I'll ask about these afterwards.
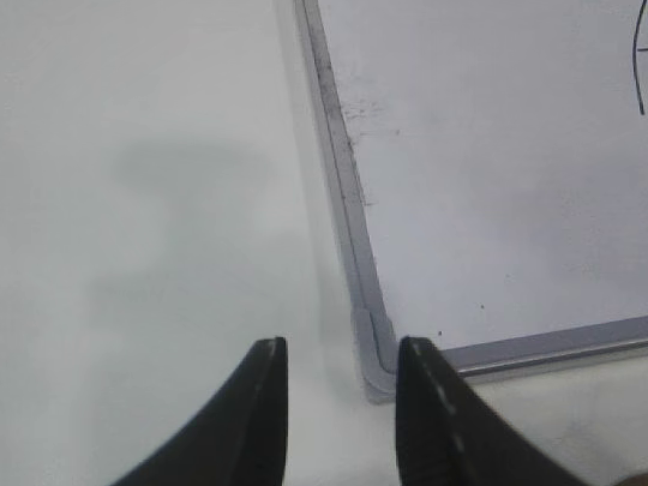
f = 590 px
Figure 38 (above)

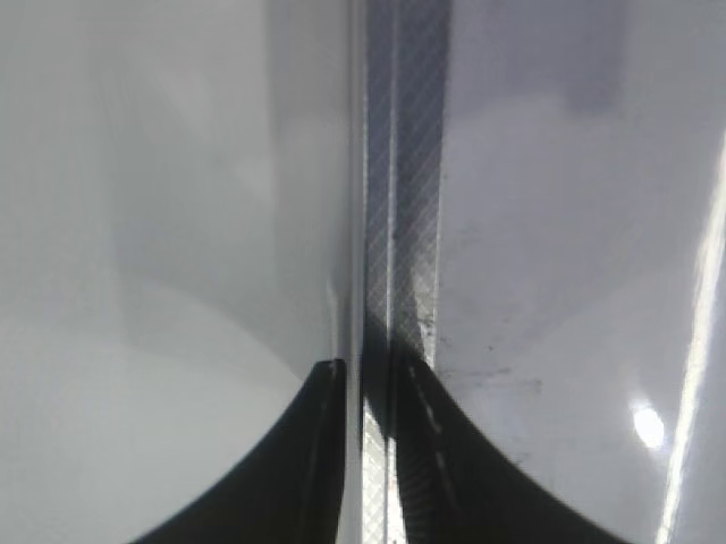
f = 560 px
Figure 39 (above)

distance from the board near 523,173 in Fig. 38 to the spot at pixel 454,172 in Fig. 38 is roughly 0.042m
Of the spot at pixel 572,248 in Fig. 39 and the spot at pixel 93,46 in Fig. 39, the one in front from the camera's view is the spot at pixel 93,46 in Fig. 39.
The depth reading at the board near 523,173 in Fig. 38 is 0.360m.
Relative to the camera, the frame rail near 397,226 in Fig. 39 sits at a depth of 0.113m.
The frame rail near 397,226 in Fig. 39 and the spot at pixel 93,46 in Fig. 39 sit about 0.064m from each other.
